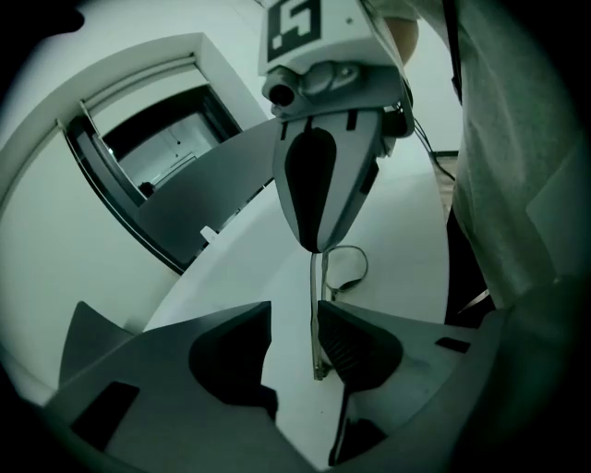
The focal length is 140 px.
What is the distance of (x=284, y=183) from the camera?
0.122 metres

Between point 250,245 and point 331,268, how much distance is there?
0.671 feet

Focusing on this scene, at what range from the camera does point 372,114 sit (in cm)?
6.0

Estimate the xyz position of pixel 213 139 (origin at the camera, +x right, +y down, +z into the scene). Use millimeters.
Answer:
(-639, -744, 875)

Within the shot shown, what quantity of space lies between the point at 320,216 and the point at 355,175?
0.037m

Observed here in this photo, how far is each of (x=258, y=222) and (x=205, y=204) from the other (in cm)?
23.7

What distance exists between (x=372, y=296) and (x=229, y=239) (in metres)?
0.392

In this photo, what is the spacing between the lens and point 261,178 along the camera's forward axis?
0.602 metres

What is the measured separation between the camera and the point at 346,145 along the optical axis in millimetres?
77

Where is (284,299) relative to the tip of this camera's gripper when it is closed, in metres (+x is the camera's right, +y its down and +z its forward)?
(-0.022, 0.032, 0.064)

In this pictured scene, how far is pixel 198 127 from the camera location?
0.771 m

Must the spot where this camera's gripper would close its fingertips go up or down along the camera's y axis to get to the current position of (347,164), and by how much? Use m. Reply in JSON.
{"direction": "up", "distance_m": 0.098}

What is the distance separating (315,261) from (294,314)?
7.6 centimetres

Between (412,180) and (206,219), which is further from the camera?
(206,219)

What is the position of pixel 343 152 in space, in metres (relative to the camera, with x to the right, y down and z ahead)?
(0.031, -0.053, 0.080)

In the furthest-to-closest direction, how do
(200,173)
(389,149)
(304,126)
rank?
(200,173)
(389,149)
(304,126)

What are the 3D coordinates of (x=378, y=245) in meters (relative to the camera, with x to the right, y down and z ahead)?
(0.106, 0.013, 0.164)

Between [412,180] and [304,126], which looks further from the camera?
[412,180]

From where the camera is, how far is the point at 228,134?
2.614ft

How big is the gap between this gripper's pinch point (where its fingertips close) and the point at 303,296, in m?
0.061

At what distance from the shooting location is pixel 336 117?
2.95 inches

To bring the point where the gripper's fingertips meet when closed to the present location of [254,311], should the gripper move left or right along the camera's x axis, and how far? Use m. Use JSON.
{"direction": "left", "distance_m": 0.035}

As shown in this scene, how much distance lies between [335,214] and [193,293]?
1.255 feet

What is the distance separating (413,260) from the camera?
0.415 feet

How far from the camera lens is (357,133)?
0.228 ft

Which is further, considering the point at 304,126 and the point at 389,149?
the point at 389,149

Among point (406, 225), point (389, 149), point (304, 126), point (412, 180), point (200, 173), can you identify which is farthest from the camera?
point (200, 173)
